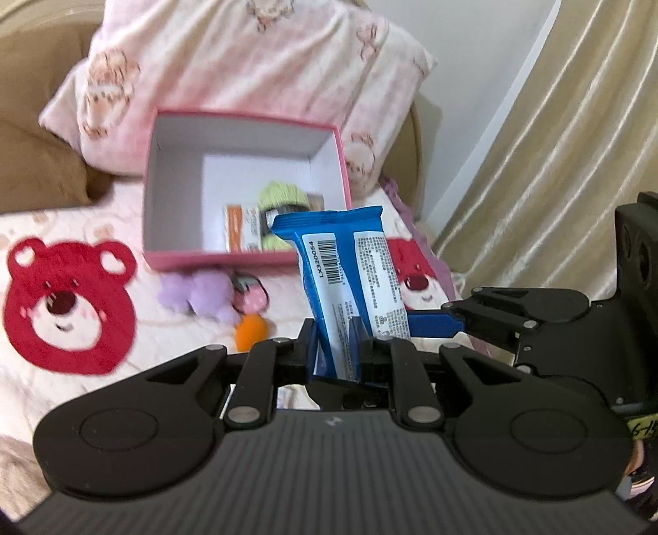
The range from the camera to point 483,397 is 64 millimetres.
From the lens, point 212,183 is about 462 millimetres away.
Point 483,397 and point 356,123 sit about 573 millimetres from each other.
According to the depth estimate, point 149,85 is 346 millimetres from the camera.
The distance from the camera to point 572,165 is 580 millimetres.
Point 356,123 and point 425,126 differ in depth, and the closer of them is point 356,123.
